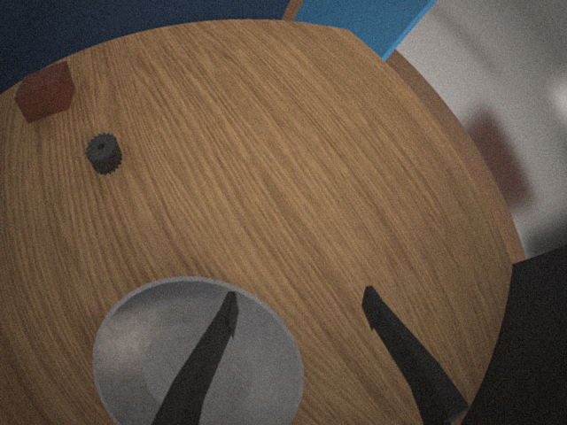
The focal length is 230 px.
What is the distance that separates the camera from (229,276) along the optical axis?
165mm

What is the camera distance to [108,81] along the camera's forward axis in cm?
18.1

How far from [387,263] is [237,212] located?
0.16m

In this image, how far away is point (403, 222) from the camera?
0.837ft

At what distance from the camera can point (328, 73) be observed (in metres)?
0.32

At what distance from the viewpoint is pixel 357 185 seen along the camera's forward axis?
0.25 m

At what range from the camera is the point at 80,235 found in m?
0.13

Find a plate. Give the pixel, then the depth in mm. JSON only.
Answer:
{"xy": [167, 336], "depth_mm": 129}

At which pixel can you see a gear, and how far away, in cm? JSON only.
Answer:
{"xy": [105, 156], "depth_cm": 13.8}

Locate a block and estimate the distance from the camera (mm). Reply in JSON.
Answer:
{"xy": [56, 96], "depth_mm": 129}

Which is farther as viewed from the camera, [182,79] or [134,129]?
[182,79]

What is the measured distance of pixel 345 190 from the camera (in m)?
0.24

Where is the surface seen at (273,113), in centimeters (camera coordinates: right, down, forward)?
(-1.1, -11.0, 24.1)

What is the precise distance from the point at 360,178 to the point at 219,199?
0.16m

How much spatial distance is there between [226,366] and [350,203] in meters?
0.19

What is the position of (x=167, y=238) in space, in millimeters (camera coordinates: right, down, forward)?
(-87, 20, 157)

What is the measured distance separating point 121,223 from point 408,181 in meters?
0.34

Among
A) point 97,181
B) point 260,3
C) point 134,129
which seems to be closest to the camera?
point 97,181

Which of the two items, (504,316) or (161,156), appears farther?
(504,316)

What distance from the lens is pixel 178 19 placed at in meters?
0.43
